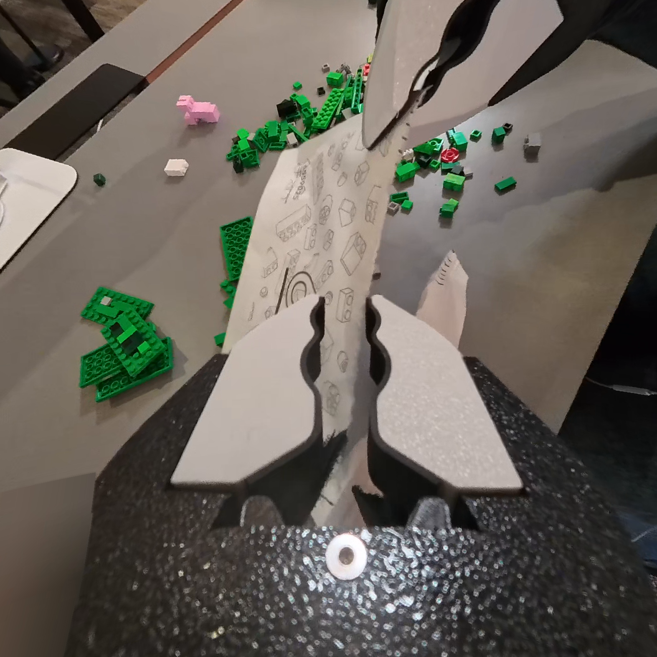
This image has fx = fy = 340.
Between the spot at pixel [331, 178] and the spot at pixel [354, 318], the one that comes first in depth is the spot at pixel [354, 318].
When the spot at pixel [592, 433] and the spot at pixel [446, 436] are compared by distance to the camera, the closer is the spot at pixel [446, 436].
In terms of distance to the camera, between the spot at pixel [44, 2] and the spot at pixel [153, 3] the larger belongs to the spot at pixel [44, 2].
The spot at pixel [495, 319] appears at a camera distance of 24.2 cm.
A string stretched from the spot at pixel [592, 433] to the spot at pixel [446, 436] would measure 34.8 cm.
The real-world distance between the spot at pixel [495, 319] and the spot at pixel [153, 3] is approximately 71.2 cm.
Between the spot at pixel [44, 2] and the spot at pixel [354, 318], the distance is 376.9 cm.
